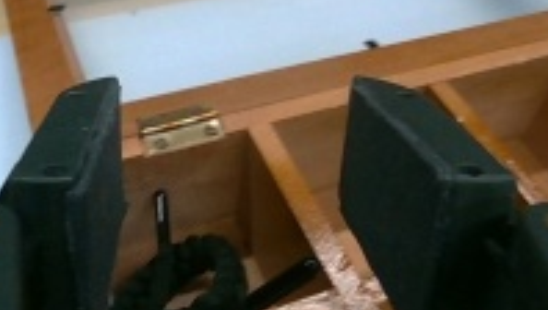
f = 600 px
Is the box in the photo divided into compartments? Yes, it is.
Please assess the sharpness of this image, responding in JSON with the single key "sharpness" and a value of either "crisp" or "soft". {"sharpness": "soft"}
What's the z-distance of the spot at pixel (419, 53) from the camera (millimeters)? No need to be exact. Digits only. 222
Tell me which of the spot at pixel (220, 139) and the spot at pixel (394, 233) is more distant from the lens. spot at pixel (220, 139)
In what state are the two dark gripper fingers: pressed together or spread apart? The two gripper fingers are spread apart.
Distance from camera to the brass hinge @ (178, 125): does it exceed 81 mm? Yes.
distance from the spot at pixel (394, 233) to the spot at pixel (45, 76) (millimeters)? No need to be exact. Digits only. 151
